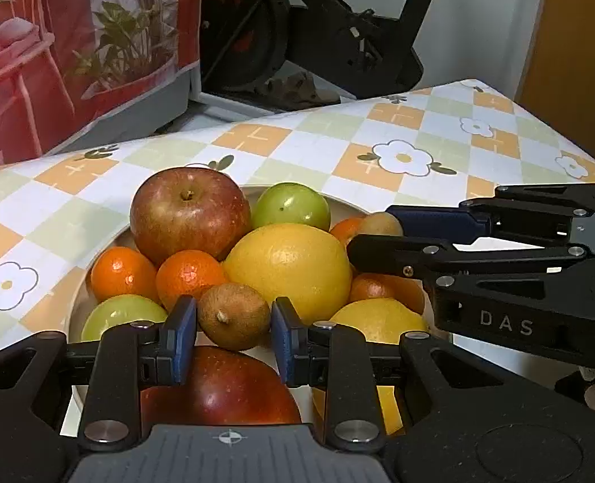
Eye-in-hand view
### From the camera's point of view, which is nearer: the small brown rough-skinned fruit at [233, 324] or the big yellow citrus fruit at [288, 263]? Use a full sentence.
In the depth comparison of the small brown rough-skinned fruit at [233, 324] and the big yellow citrus fruit at [288, 263], the closer one is the small brown rough-skinned fruit.

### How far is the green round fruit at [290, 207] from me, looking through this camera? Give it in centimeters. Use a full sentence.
The distance from the camera to the green round fruit at [290, 207] comes out to 23.8 centimeters.

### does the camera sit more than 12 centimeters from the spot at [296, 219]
yes

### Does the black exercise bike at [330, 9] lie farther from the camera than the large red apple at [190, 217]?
yes

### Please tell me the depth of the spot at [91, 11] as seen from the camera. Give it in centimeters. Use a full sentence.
The estimated depth of the spot at [91, 11] from the camera is 74.7 centimeters.

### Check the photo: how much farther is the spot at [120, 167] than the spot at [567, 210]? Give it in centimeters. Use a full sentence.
The front-to-back separation from the spot at [567, 210] back to the spot at [120, 167] is 15.3 centimeters.

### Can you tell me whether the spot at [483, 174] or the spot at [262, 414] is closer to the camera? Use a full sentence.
Looking at the spot at [483, 174] and the spot at [262, 414], what sits nearer the lens is the spot at [262, 414].

